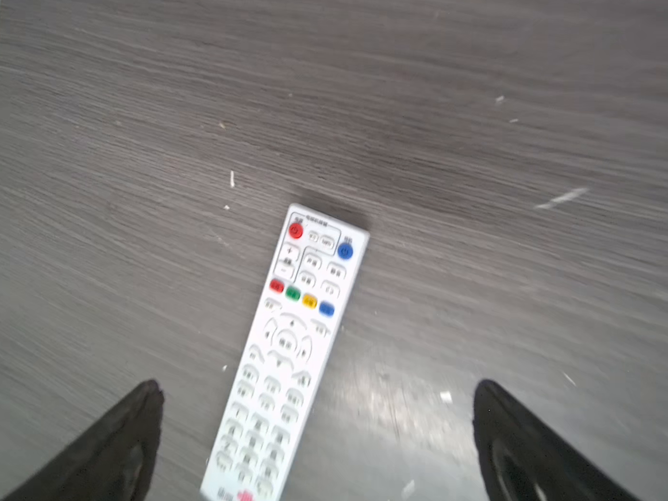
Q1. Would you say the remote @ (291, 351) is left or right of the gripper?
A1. Left.

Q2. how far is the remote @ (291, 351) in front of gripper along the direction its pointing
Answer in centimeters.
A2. Approximately 7.3 cm.

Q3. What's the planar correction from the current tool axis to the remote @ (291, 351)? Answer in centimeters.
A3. Left 1.1 cm; down 6.0 cm.

